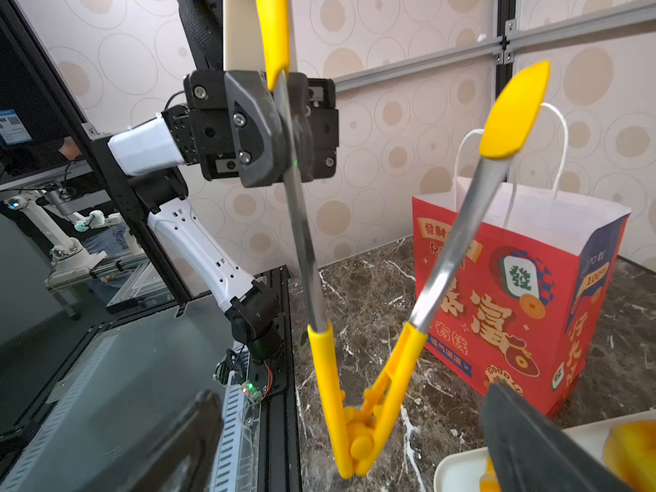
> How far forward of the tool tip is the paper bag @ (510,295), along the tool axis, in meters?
That'd be 0.190 meters.
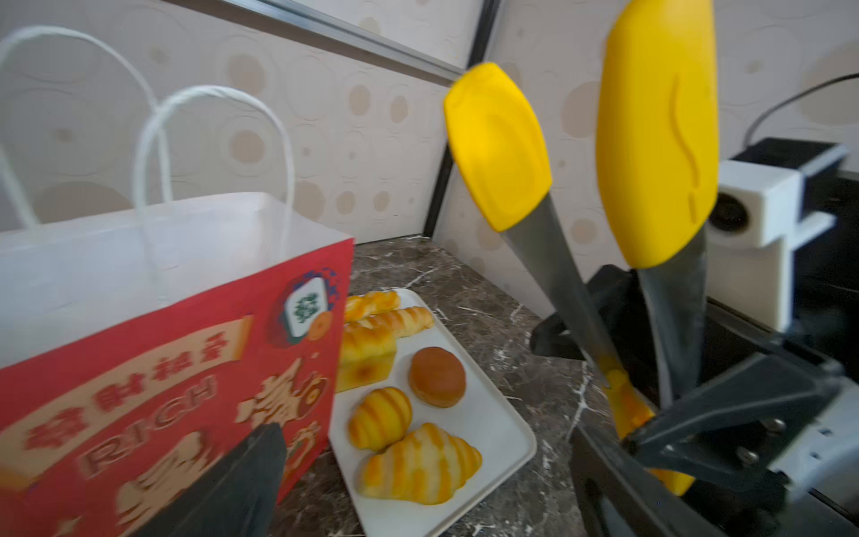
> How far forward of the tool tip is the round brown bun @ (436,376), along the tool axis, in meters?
That'd be 0.271 meters.
